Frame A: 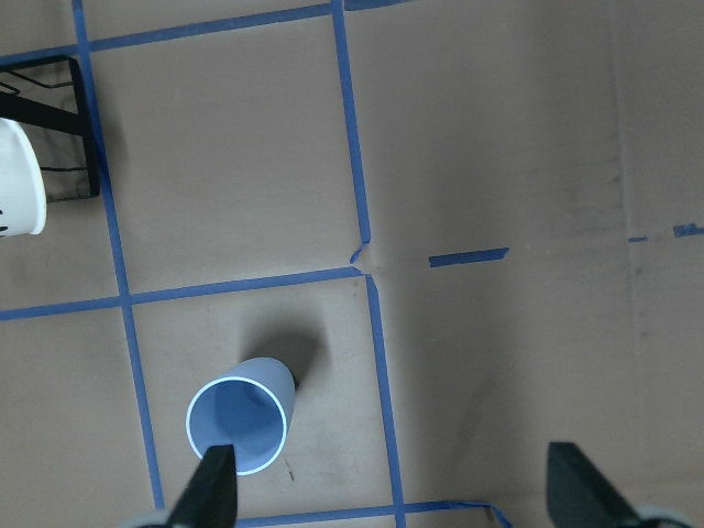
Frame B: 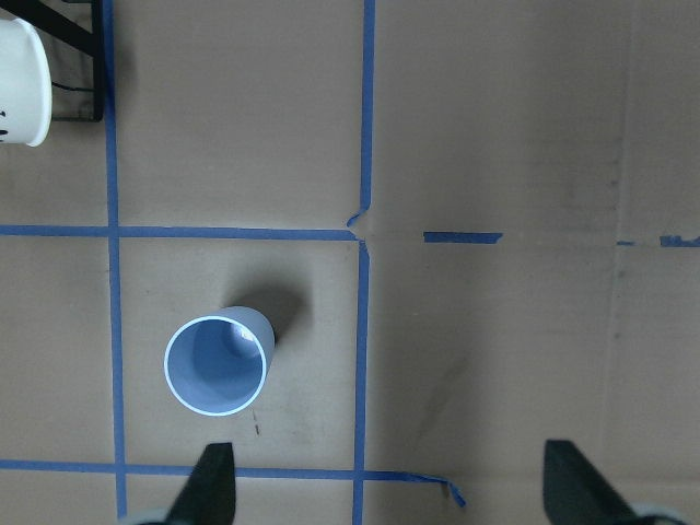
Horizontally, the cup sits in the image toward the left.
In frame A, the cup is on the left.
